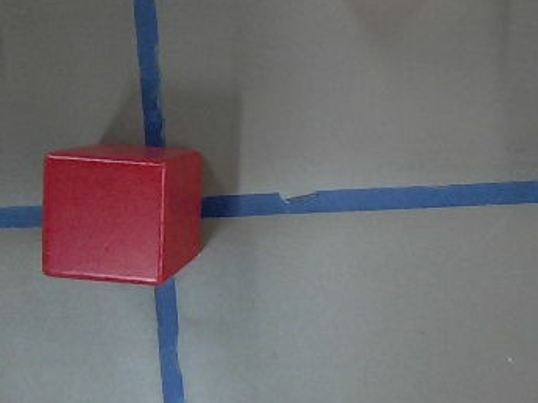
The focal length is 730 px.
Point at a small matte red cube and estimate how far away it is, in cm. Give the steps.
Location: (120, 203)
Edges: (44, 212), (200, 216)
Size in pixels = √((200 − 44)² + (216 − 212)²) = 156 px
Actual size ≈ 6.3 cm
Distance from the camera = focal length × actual size / size in pixels = 730 × 6.3 / 156 = 29.5 cm
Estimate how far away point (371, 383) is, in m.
0.330
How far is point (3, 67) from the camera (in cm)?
32.3
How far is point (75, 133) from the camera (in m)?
0.326
